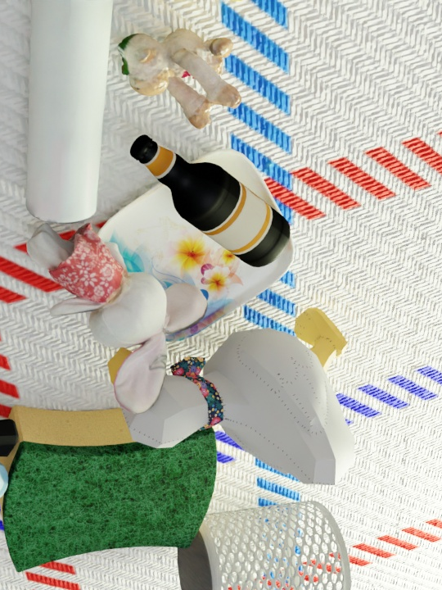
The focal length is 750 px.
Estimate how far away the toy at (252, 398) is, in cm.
79.5
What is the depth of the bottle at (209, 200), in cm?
70.5
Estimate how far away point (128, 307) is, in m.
0.68
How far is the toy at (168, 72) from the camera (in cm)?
64.3
